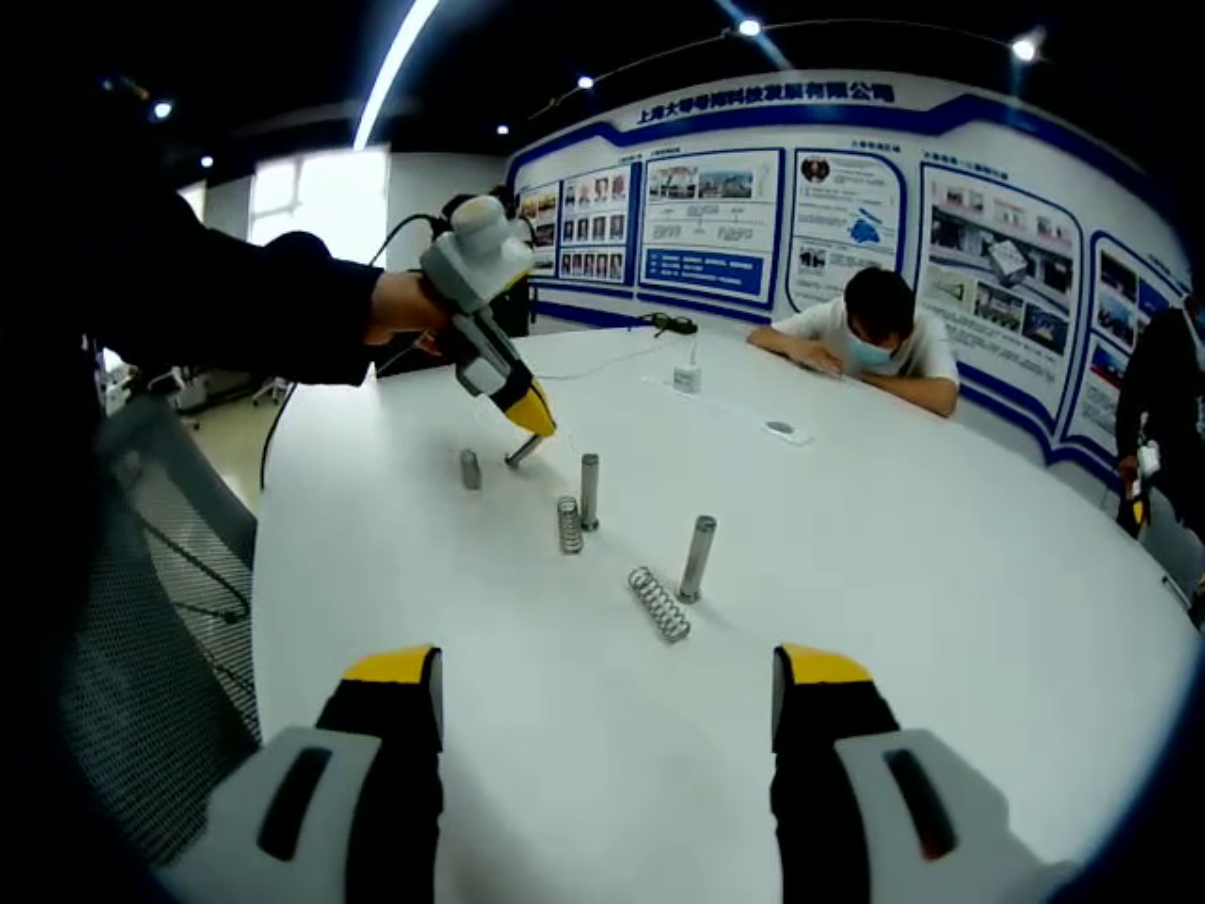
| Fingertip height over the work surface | 2.6 in |
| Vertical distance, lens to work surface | 7.1 in |
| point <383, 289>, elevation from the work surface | 6.7 in |
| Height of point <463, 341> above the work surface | 5.0 in |
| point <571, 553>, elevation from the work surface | 0.0 in |
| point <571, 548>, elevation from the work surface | 0.0 in |
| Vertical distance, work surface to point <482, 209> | 8.8 in |
